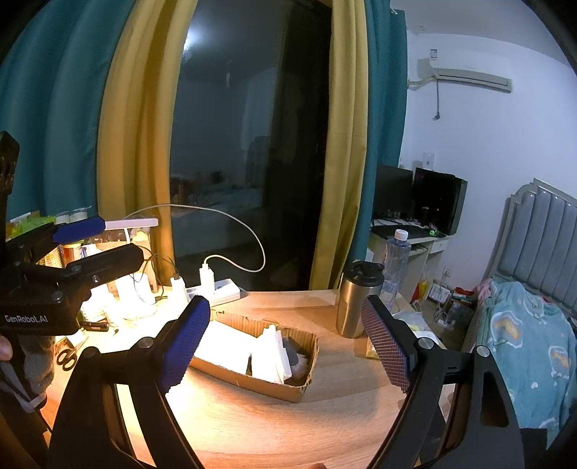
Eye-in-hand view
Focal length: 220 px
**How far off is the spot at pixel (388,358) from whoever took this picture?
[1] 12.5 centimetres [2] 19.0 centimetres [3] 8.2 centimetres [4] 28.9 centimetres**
[3]

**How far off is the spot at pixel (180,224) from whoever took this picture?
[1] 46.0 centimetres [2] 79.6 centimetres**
[2]

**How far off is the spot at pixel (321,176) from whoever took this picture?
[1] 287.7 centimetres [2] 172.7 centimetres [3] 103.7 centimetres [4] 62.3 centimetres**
[3]

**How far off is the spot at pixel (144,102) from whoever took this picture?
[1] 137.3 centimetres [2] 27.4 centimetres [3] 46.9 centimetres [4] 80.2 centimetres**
[3]

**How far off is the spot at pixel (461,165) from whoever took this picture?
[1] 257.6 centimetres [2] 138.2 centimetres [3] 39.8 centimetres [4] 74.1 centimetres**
[2]

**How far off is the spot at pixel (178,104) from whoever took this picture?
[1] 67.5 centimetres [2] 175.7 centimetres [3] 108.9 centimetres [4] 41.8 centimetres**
[1]

